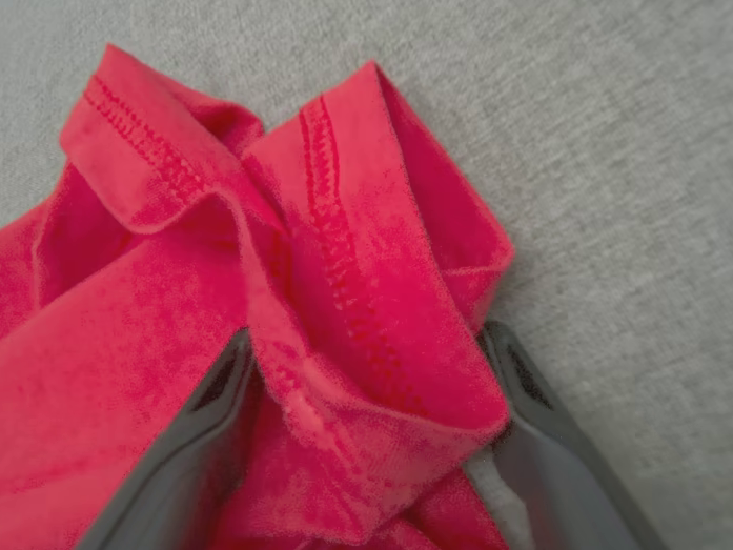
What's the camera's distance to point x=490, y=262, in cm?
8.8 centimetres
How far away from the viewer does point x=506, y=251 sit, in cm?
8.7 centimetres
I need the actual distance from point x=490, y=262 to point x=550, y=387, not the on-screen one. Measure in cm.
2.2 centimetres
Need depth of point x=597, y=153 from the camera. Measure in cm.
8.5 centimetres
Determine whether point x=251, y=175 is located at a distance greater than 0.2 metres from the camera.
no
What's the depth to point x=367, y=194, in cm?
8.5 centimetres
